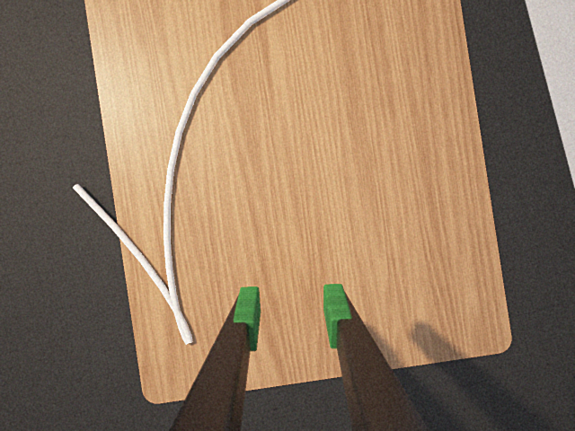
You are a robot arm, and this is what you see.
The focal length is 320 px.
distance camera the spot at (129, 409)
roughly 21.1 cm

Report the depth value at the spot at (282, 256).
roughly 20.9 cm

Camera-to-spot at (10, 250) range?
roughly 21.2 cm

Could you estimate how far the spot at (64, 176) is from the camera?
roughly 21.2 cm

